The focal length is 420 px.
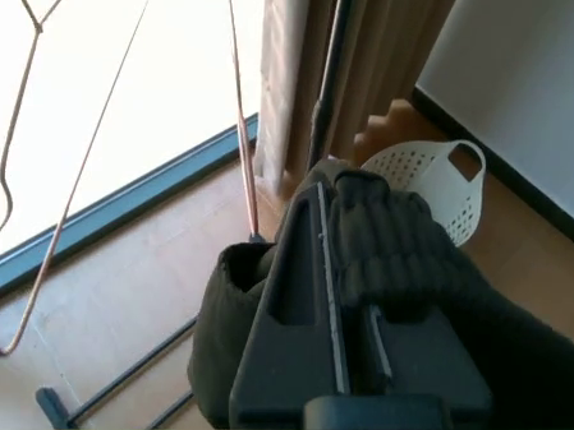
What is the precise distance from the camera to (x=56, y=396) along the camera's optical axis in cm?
116.5

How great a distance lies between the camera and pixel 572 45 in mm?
1075

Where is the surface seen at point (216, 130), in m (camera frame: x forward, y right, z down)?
(1.597, -0.264, -0.320)

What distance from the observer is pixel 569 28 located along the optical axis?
1.055m

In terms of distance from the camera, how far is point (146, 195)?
4.791 ft

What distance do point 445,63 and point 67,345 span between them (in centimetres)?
147.4

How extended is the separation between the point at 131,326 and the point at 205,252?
0.324m

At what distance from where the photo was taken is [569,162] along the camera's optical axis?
1307mm

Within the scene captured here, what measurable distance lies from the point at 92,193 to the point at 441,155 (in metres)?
1.128

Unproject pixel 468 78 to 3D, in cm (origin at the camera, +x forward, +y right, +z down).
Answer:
(134.7, 59.5, -44.9)

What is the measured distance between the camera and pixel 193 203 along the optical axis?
1.509m

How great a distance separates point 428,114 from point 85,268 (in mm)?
1336

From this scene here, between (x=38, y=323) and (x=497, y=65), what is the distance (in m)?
1.582

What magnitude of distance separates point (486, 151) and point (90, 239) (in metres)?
1.405

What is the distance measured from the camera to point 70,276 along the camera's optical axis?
134.1 cm

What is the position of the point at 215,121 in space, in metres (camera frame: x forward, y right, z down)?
(1.532, -0.258, -0.340)

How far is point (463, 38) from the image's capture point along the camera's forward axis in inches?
49.89

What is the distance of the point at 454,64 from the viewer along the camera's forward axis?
1352mm
